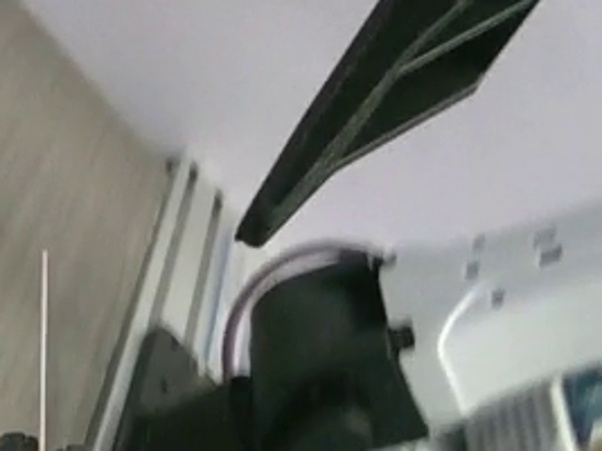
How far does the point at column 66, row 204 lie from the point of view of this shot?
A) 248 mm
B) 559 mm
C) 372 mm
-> B
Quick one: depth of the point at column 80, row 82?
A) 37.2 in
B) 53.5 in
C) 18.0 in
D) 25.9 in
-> D
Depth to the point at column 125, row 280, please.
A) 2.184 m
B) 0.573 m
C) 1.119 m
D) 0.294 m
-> B
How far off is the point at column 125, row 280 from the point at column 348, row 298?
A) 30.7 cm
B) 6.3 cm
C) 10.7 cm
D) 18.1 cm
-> D
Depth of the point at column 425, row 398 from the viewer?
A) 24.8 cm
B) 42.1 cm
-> B
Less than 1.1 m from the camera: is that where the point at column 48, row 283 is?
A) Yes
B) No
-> A
